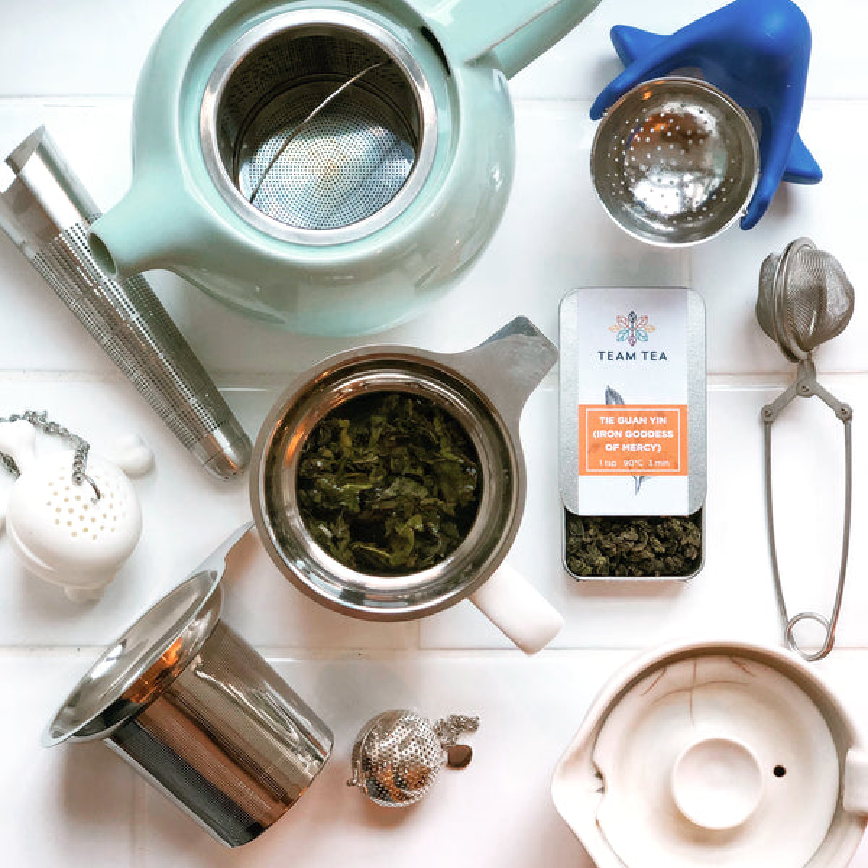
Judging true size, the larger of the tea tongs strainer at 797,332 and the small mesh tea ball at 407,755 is the tea tongs strainer.
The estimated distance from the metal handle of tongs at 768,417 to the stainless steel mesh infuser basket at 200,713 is 0.23m.
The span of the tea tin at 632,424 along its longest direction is 0.11m.
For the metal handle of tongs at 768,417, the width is 0.03m.
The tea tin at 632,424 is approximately 0.05m in width.
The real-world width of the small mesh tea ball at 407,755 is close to 0.03m.
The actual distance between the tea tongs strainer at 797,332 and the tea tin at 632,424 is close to 0.07m.
